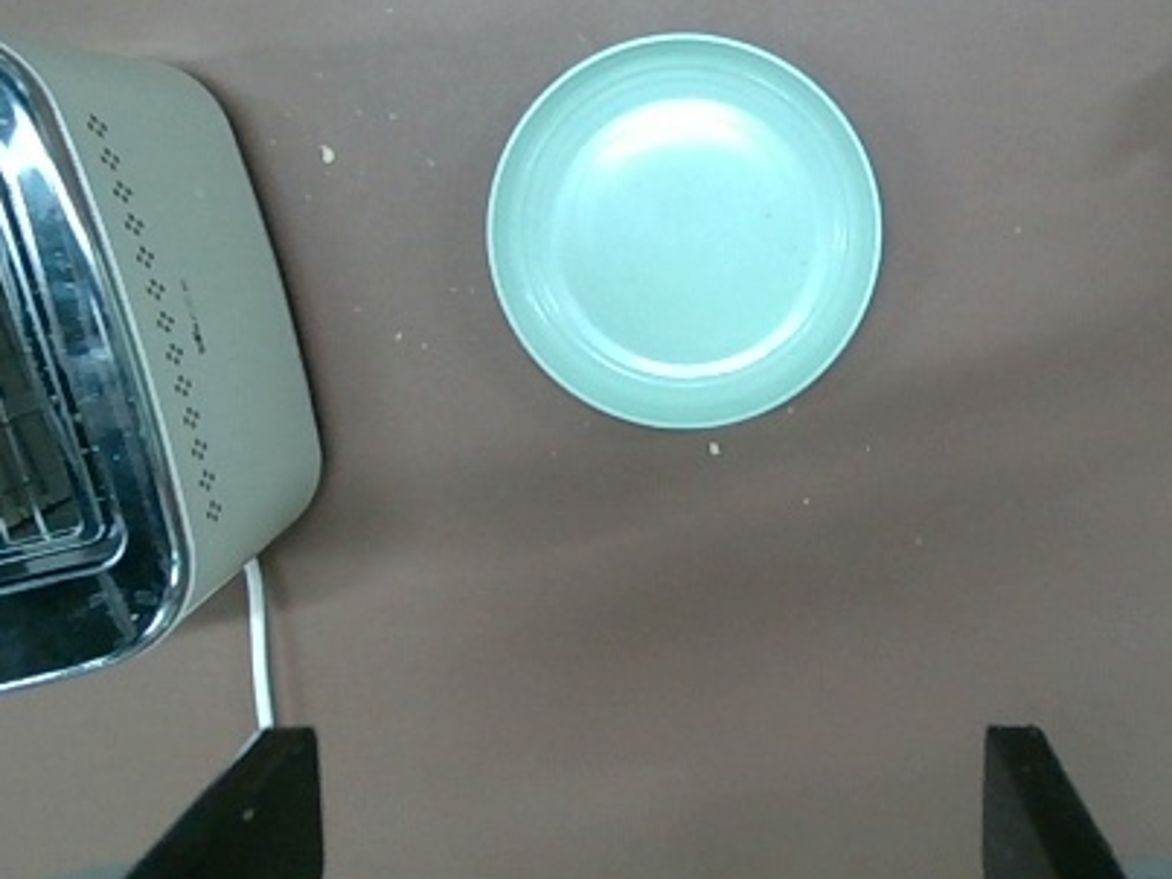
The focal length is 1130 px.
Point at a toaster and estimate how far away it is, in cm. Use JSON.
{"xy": [42, 216], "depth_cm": 40.4}
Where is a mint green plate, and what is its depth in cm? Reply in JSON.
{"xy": [681, 222], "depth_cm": 58.3}
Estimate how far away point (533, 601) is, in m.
0.62
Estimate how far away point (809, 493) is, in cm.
61.2
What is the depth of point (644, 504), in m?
0.61
